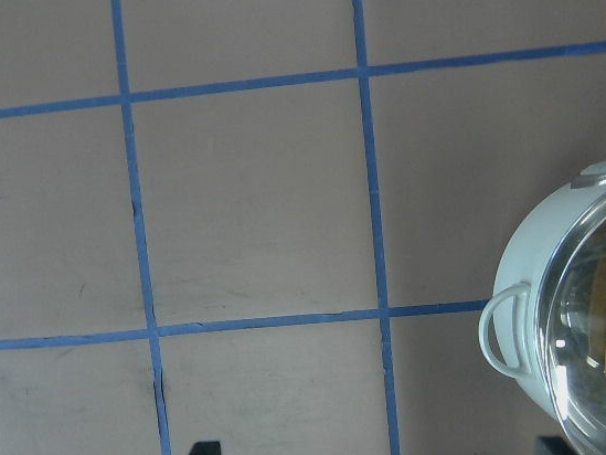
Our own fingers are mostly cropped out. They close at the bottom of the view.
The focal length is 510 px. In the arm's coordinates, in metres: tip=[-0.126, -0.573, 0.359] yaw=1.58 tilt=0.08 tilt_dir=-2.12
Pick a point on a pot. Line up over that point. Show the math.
Pot: at (548, 308)
Going straight down, the gripper lands at: (370, 301)
Gap right in the picture ≈ 0.128 m
Gap up in the picture ≈ 0.013 m
Picture right, in the arm's axes = (cos(yaw), sin(yaw)) = (cos(1.58), sin(1.58)) = (-0.009, 1.000)
Picture up, in the arm's axes = (-sin(yaw), cos(yaw)) = (-1.000, -0.009)
Move = gap right × picture right + gap up × picture up = 0.128 × (-0.009, 1.000) + 0.013 × (-1.000, -0.009) = (-0.014, 0.128) m
Target = tip + move = (-0.126, -0.573) + (-0.014, 0.128) = (-0.140, -0.445) m
Length of the move = √((-0.014)² + 0.128²) = 0.129 m
Lined up to begin with (within 0.02 m)? 0.129 ≥ 0.02, so no
